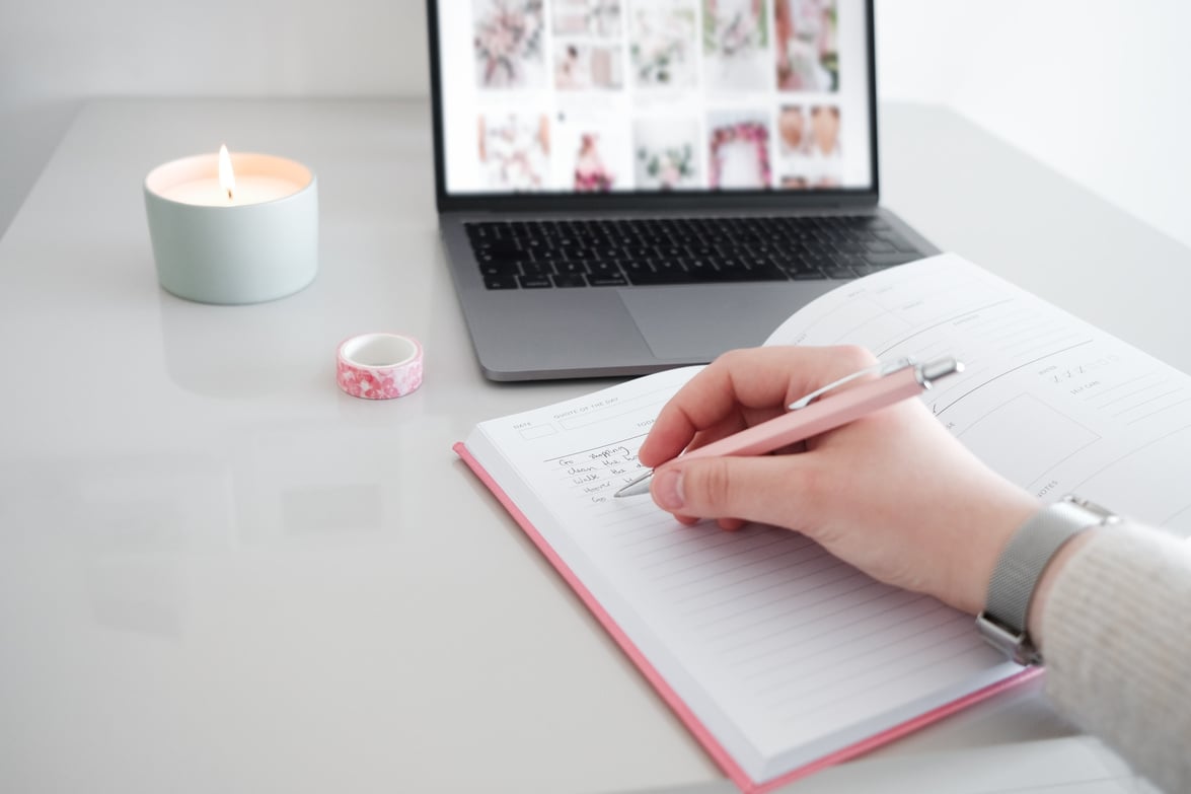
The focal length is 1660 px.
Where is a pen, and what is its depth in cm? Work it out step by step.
Location: (821, 414)
Edge pixels: (616, 493), (957, 361)
Span in pixels = √((957 − 616)² + (493 − 361)²) = 366 px
Physical span ≈ 13.3 cm
Depth = focal length × physical span / span in pixels = 1660 × 13.3 / 366 = 60.3 cm
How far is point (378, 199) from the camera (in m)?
0.97
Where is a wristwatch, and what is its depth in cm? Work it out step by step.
Location: (1029, 572)
Edge pixels: (991, 643), (1073, 496)
Span in pixels = √((1073 − 991)² + (643 − 496)²) = 168 px
Physical span ≈ 5.9 cm
Depth = focal length × physical span / span in pixels = 1660 × 5.9 / 168 = 58.3 cm
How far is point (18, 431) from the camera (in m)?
0.69
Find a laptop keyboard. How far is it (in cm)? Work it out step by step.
Location: (682, 250)
Edge pixels: (475, 255), (911, 246)
Span in pixels = √((911 − 475)² + (255 − 246)²) = 436 px
Physical span ≈ 23.6 cm
Depth = focal length × physical span / span in pixels = 1660 × 23.6 / 436 = 89.9 cm
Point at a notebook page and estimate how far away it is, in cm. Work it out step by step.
Location: (729, 595)
Edge pixels: (481, 423), (914, 714)
Span in pixels = √((914 − 481)² + (714 − 423)²) = 522 px
Physical span ≈ 18.9 cm
Depth = focal length × physical span / span in pixels = 1660 × 18.9 / 522 = 60.1 cm
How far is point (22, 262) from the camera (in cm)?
84.0
